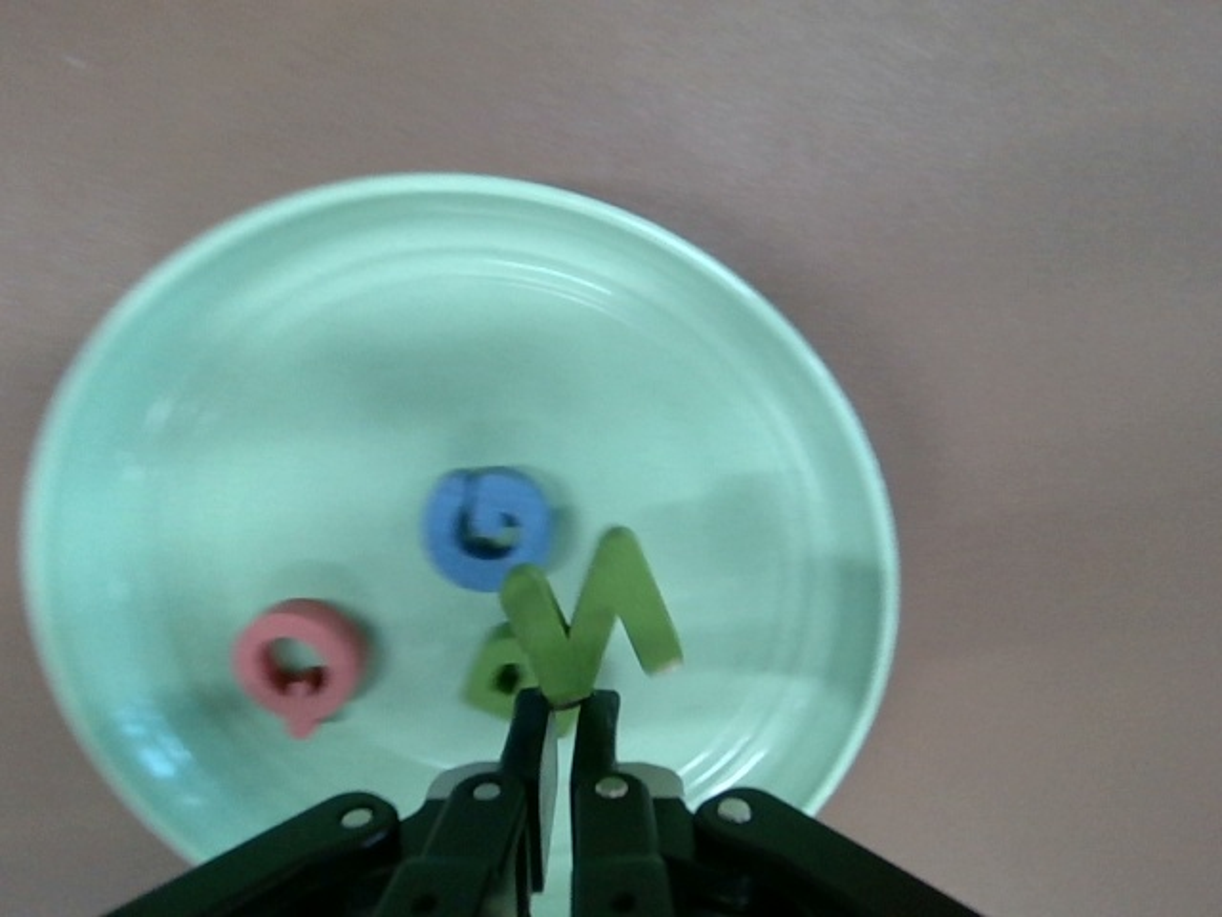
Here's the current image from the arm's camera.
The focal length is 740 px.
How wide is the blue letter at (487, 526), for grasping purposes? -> Approximately 1.3 inches.
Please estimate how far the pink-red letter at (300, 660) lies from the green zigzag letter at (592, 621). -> Approximately 3.5 inches.
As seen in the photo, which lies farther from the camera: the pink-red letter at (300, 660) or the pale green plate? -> The pink-red letter.
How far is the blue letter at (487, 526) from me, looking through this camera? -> Approximately 7.2 inches.
